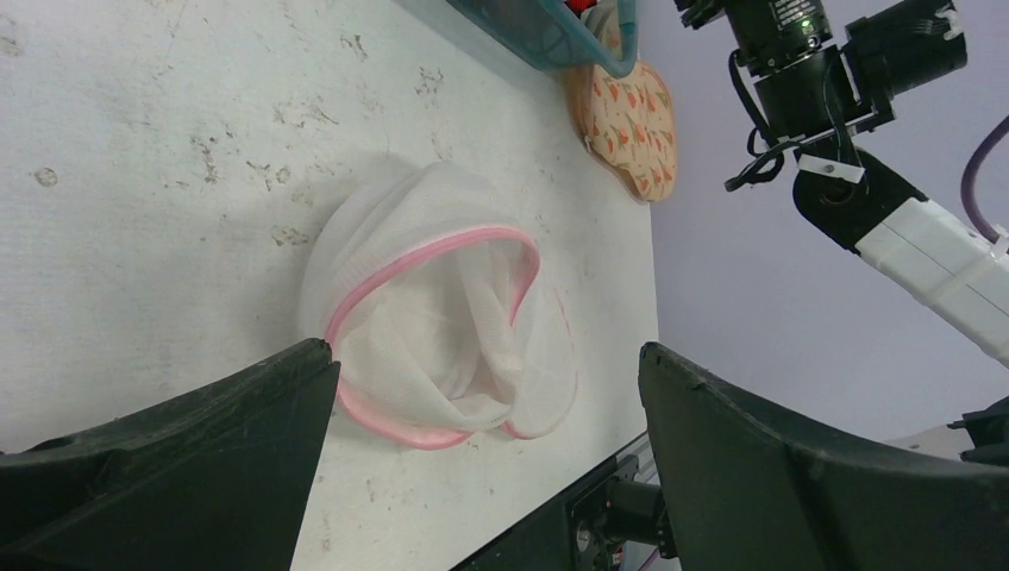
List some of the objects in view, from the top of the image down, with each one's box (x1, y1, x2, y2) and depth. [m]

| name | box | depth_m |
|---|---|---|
| orange patterned oven mitt | [565, 62, 677, 201] | 0.655 |
| white mesh bag | [299, 163, 576, 450] | 0.363 |

